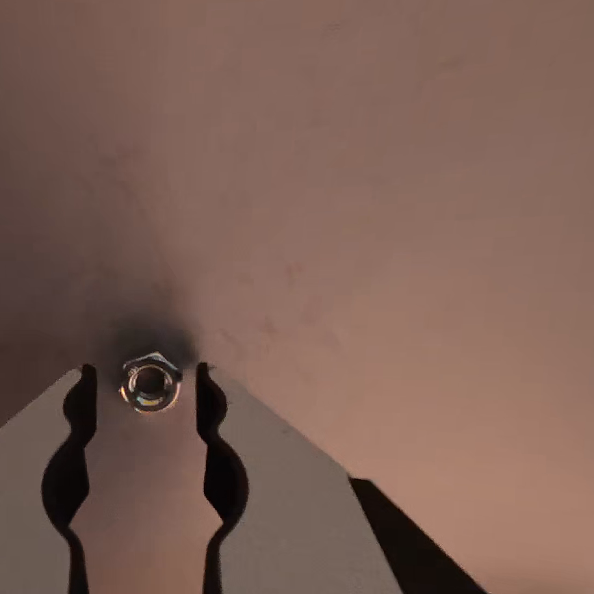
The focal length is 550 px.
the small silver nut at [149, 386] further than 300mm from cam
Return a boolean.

False

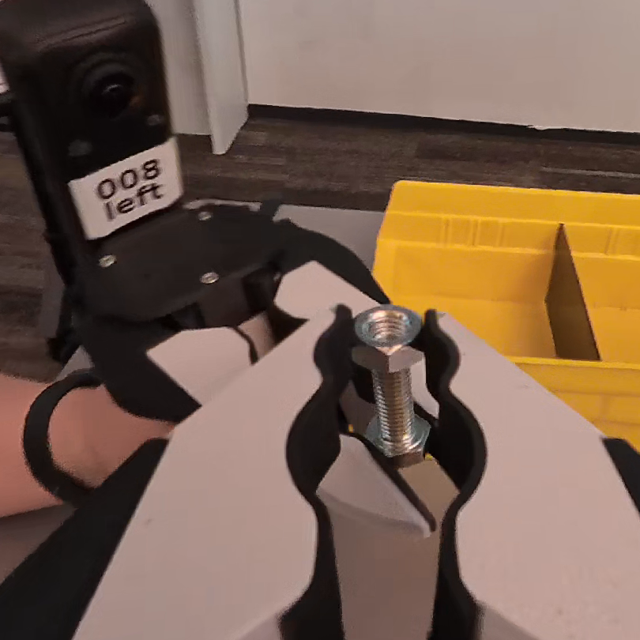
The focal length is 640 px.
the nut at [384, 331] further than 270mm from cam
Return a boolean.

False

